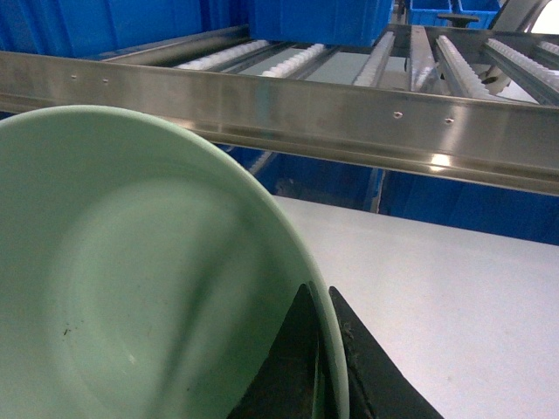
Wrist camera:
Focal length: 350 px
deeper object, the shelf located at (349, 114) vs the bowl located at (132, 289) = shelf
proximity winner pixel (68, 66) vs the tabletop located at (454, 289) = tabletop located at (454, 289)
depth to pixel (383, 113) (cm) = 42.4
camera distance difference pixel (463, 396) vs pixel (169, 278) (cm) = 20.9
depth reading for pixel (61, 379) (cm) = 12.0
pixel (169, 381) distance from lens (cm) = 11.9
